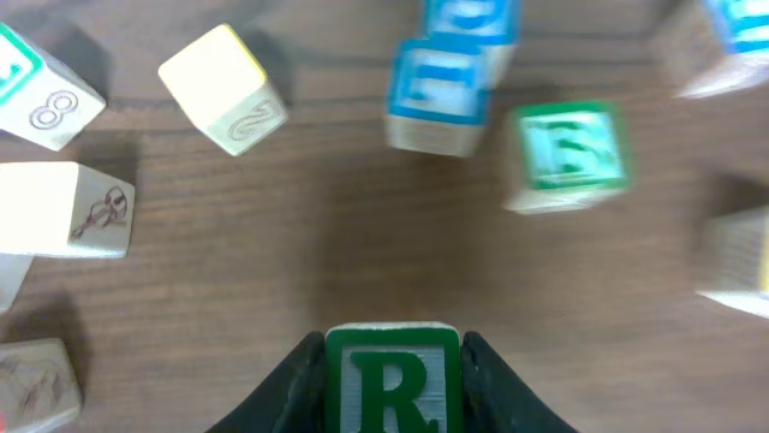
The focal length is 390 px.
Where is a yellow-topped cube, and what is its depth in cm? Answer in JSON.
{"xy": [221, 88], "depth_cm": 13.5}
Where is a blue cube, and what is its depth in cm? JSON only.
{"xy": [440, 82], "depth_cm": 13.1}
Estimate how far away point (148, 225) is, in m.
0.16
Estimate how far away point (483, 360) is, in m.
0.08
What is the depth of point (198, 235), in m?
0.16
